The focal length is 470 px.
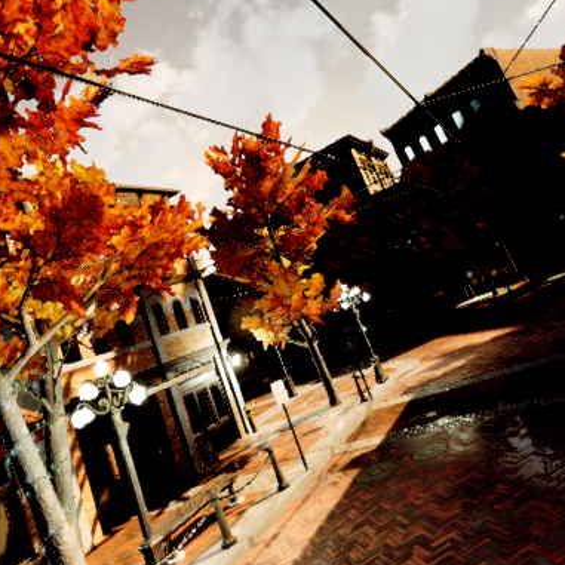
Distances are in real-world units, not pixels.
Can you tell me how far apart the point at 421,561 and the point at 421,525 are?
0.87 metres

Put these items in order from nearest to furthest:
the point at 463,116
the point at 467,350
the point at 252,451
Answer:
the point at 252,451 < the point at 467,350 < the point at 463,116

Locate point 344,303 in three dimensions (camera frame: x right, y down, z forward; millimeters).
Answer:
(2261, 591, 17541)

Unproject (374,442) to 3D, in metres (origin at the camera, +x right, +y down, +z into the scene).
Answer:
(2.16, 3.62, 11.85)

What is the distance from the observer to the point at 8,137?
557cm

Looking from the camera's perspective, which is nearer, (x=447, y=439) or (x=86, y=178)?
(x=86, y=178)

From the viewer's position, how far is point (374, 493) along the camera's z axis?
9.10 metres

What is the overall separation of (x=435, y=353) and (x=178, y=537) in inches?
505

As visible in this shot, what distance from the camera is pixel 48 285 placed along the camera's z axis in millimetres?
6559

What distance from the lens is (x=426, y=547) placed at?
6.78m

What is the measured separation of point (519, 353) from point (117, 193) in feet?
46.2

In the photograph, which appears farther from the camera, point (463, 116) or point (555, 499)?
point (463, 116)

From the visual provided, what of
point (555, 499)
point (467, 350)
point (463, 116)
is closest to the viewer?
point (555, 499)

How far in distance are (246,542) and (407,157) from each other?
32763 mm

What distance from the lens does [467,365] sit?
15.6 meters

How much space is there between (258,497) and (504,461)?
5171 mm

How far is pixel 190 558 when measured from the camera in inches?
365

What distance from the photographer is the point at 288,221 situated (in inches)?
656

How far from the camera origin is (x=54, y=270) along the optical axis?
6.47 m

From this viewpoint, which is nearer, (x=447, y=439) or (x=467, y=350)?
(x=447, y=439)

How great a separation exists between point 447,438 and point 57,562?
720 centimetres

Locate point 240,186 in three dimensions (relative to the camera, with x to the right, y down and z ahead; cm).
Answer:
(-143, -342, 1597)

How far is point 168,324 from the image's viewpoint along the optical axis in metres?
16.7
